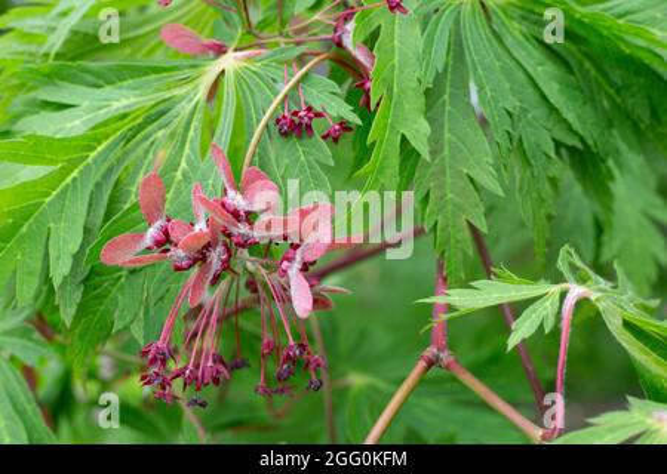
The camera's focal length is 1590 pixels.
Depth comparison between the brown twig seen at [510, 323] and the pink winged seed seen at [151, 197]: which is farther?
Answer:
The brown twig, I'd say.
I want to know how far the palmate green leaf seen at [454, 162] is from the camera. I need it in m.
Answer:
Depth: 0.365 metres.
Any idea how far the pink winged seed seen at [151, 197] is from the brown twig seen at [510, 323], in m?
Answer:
Estimated: 0.105 metres.
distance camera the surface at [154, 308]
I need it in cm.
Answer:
I'd estimate 36.4 centimetres.
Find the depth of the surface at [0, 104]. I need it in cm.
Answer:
I'd say 40.3 centimetres.
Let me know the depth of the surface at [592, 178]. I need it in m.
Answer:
Somewhere near 0.406 metres.
